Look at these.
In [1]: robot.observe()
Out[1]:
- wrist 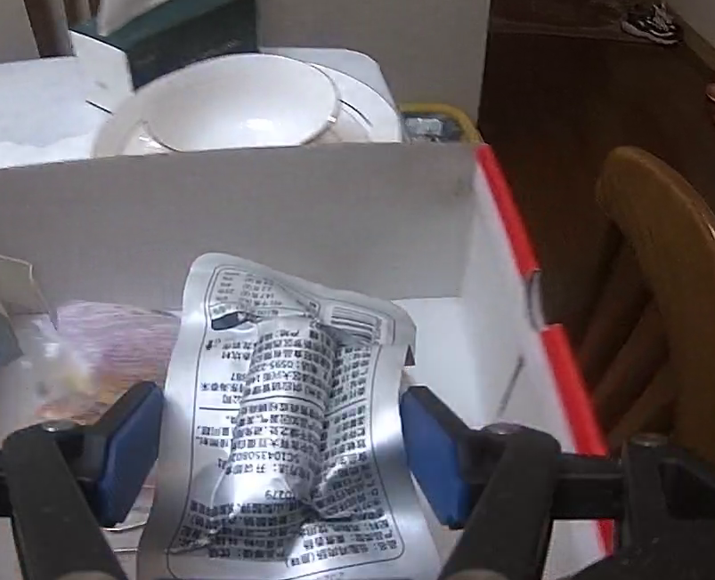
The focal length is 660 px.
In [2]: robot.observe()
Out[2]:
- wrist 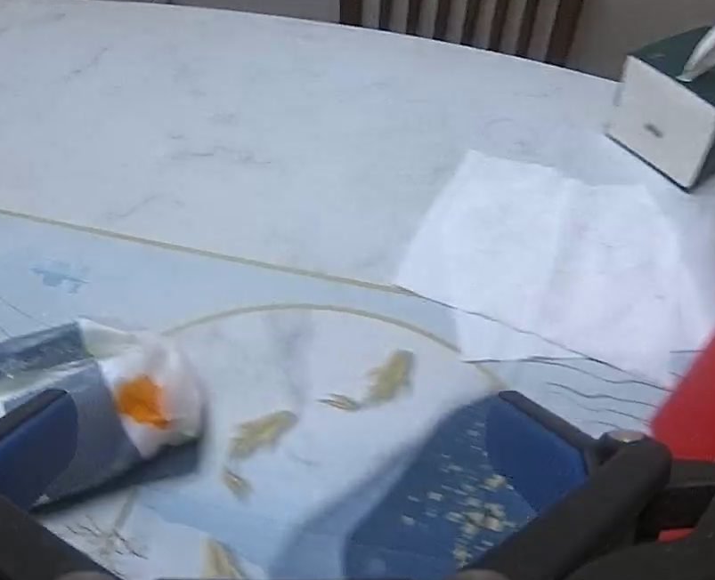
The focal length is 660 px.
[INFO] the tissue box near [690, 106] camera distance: 406 millimeters
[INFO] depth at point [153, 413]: 261 millimeters
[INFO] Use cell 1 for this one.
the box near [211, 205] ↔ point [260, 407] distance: 198 millimeters
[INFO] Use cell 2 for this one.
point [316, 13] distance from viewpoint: 1203 millimeters
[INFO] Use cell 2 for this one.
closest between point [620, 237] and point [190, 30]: point [620, 237]
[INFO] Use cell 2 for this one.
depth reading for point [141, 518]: 263 millimeters
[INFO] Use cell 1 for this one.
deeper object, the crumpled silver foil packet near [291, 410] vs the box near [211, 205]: the box
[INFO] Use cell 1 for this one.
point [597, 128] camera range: 1900 millimeters
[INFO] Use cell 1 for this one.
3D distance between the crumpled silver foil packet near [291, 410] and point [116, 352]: 158 millimeters
